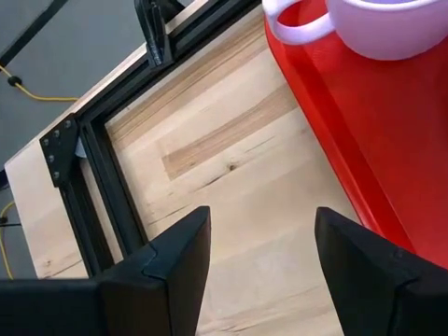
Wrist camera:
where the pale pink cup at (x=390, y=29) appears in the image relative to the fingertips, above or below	above
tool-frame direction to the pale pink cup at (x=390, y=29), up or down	up
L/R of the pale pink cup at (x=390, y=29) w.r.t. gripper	right
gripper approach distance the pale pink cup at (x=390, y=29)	7.6 cm
